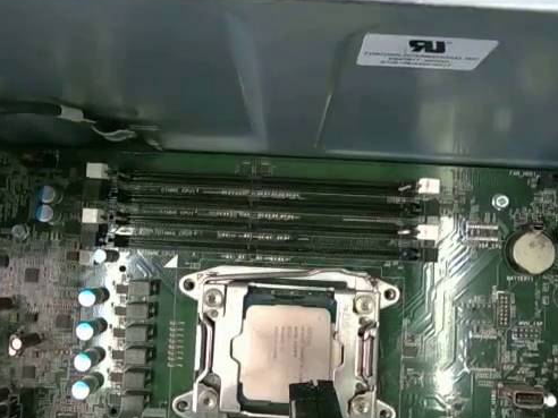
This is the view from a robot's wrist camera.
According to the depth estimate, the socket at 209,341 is 203mm from the camera.
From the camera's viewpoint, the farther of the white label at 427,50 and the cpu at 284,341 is the cpu.
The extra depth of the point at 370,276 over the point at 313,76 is 80mm.
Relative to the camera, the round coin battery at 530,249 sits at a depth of 206mm.
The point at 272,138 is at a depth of 194mm.
